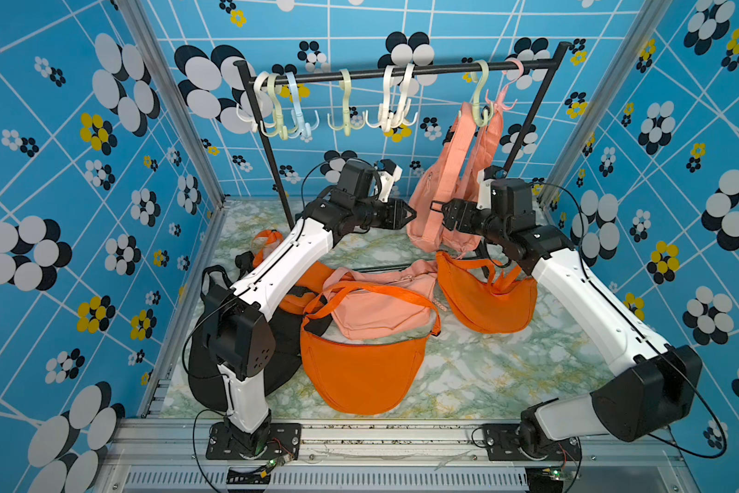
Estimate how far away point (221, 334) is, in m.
0.505
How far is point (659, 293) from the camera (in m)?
0.795
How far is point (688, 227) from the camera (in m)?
0.720
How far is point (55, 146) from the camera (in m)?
0.618
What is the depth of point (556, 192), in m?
1.196
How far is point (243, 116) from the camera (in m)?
0.714
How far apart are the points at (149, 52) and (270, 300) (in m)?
0.748
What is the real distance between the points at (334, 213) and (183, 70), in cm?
66.0
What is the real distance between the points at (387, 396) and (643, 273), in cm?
69.7
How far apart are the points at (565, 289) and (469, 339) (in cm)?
45.0
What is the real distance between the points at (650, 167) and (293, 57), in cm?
92.7
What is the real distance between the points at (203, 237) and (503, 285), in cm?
98.0
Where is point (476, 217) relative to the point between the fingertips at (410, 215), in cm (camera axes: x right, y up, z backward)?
12.0, -0.9, 9.4
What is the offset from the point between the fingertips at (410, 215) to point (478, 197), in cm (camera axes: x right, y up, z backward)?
12.8, 3.2, 8.6
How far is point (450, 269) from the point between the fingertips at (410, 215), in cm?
24.2
